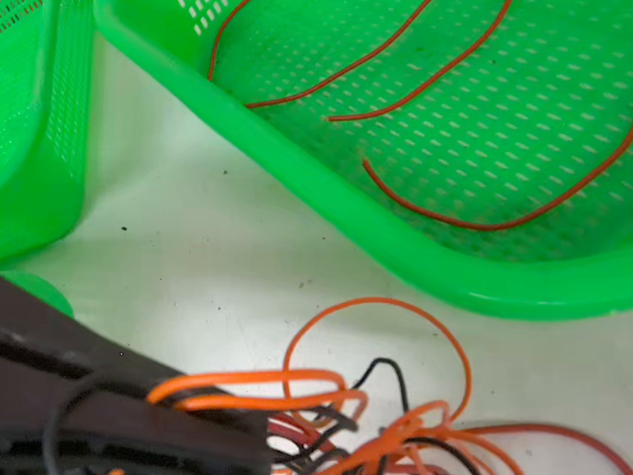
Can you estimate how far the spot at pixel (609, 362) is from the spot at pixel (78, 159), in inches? About 13.9 inches apart.
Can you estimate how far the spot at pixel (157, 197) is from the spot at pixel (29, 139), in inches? About 4.1 inches apart.
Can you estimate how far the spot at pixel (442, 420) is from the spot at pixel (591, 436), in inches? About 2.1 inches apart.
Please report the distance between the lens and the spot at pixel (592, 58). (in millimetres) Somewhere near 319 millimetres.
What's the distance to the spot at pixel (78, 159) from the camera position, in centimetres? Close to 36.9 centimetres.
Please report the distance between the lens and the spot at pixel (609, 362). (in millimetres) Looks like 250 millimetres.
